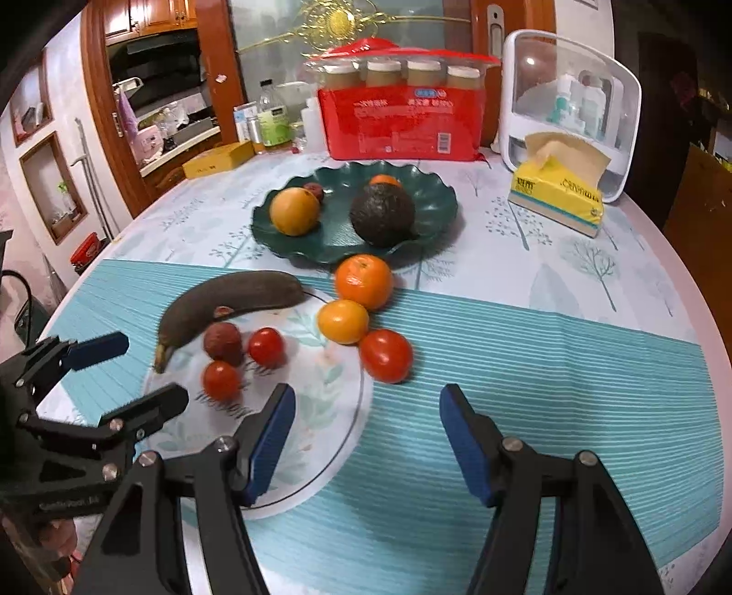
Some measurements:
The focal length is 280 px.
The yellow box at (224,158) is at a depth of 522 millimeters.
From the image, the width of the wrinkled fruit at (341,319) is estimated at 36 millimeters.
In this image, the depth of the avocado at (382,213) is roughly 231 millimeters.
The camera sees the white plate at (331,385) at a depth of 183 millimeters.
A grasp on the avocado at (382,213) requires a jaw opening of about 59 millimeters.
